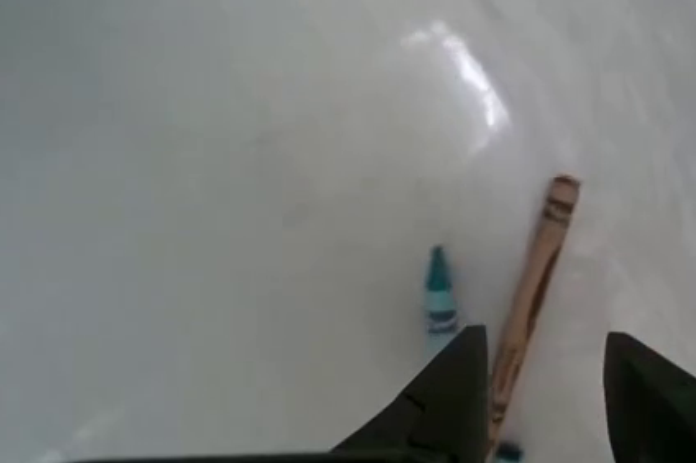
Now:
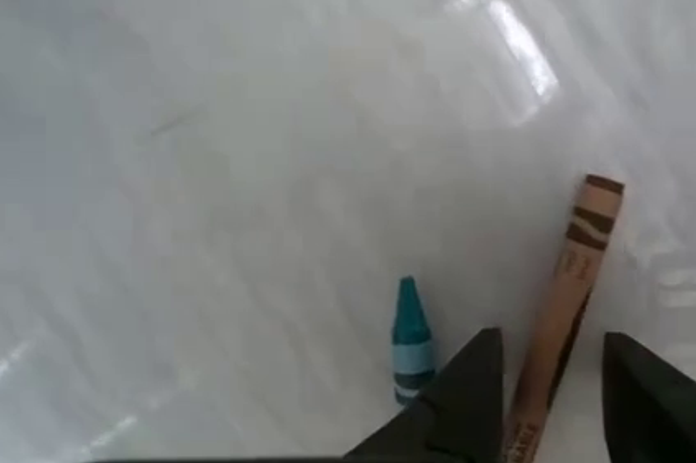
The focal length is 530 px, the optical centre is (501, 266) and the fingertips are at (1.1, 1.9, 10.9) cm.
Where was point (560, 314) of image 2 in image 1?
[537, 263]
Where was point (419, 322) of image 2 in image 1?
[445, 276]
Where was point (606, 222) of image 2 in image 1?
[568, 206]
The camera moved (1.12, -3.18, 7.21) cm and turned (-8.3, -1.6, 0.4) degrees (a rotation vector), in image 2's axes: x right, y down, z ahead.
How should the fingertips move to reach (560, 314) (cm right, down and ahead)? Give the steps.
Same point in image 1: (537, 263)
Lens distortion: small
Without the rotation = (537, 263) rotated by (8.3, 1.6, -0.4) degrees = (552, 185)
Shift in y = 185 − 314 = -129 px
Pixels from centre = 185 − 266 = -81 px
Depth = (focal length × move down − pixels from centre × move ahead) ÷ shift = (530 × (-3.18) − (-81) × 7.21) ÷ (-129) = (-1685.4 − (-584.01)) ÷ (-129) = -1101.39 ÷ (-129) = 8.5 cm
Right of the camera = (x − centre x) × depth ÷ focal length = (560 − 501) × 8.5 ÷ 530 = 0.9 cm
Down from the camera = (y − centre y) × depth ÷ focal length = (314 − 266) × 8.5 ÷ 530 = 0.8 cm
From the fingertips = (right, down, depth) − fingertips = (0.9, 0.8, 8.5) − (1.1, 1.9, 10.9) = (-0.2, -1.1, -2.4) cm
Between the fingers? no
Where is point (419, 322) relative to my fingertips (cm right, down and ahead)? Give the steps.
Same point in image 1: (445, 276)
Lens distortion: small
Without the rotation = (445, 276) rotated by (8.3, 1.6, -0.4) degrees = (459, 199)
Shift in y = 199 − 322 = -123 px
Pixels from centre = 199 − 266 = -67 px
Depth = (focal length × move down − pixels from centre × move ahead) ÷ shift = (530 × (-3.18) − (-67) × 7.21) ÷ (-123) = (-1685.4 − (-483.07)) ÷ (-123) = -1202.33 ÷ (-123) = 9.8 cm
Right of the camera = (x − centre x) × depth ÷ focal length = (419 − 501) × 9.8 ÷ 530 = -1.5 cm
Down from the camera = (y − centre y) × depth ÷ focal length = (322 − 266) × 9.8 ÷ 530 = 1.0 cm
From the fingertips = (right, down, depth) − fingertips = (-1.5, 1.0, 9.8) − (1.1, 1.9, 10.9) = (-2.6, -0.9, -1.1) cm
Between the fingers? maybe
